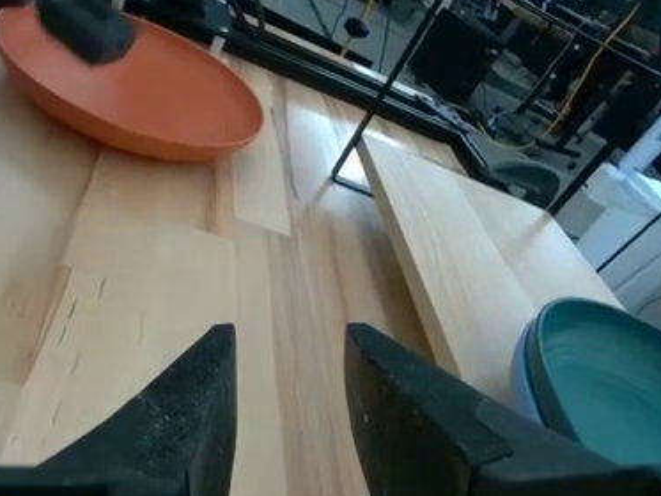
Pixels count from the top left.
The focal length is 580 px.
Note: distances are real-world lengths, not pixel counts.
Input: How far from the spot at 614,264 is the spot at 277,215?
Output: I get 96.2 inches.
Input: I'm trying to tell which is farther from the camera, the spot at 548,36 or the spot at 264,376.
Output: Looks like the spot at 548,36.
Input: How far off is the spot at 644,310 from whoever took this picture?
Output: The depth is 103.4 inches.
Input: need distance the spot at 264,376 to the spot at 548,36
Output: My estimate is 156.5 inches.
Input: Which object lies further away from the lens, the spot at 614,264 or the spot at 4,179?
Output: the spot at 614,264
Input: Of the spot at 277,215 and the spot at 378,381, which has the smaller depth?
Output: The spot at 378,381 is nearer the lens.
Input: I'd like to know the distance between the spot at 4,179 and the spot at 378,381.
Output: Just about 10.4 inches.
